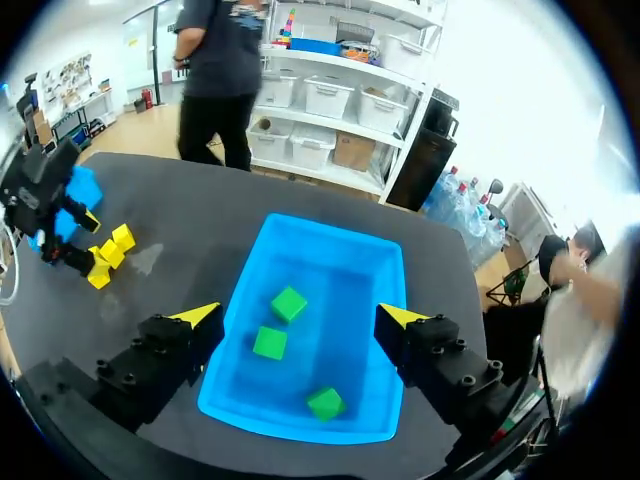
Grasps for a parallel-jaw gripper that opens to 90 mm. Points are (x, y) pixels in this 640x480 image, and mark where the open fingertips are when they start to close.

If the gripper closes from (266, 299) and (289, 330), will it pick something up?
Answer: No

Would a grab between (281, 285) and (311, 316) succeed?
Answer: Yes

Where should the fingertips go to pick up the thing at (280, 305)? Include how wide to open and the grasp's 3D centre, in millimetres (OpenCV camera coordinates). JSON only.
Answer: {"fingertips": [[281, 289], [306, 318]], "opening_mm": 47, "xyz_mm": [-17, 85, 246]}

